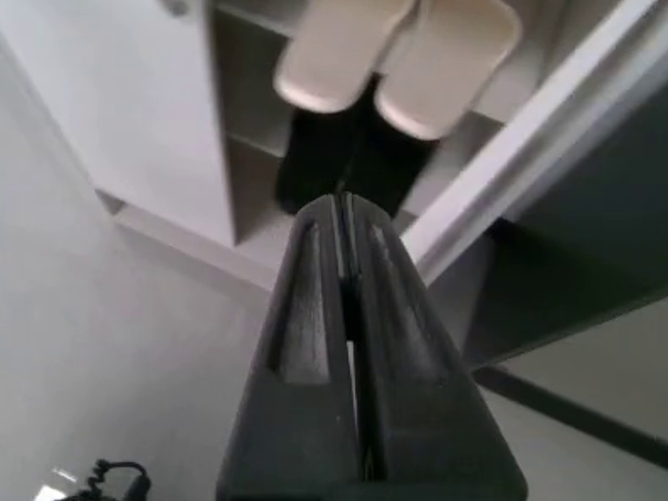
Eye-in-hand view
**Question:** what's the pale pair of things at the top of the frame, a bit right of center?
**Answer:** light beige slippers

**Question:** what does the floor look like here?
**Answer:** smooth, plain light grey

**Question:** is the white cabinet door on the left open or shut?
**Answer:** open

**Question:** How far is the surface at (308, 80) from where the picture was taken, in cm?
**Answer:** It's 47.2cm away.

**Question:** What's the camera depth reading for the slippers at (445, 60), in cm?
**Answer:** Roughly 48.1cm.

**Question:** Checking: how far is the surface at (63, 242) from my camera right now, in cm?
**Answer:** I'd estimate 113.0cm.

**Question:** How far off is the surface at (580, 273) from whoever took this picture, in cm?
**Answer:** Roughly 73.5cm.

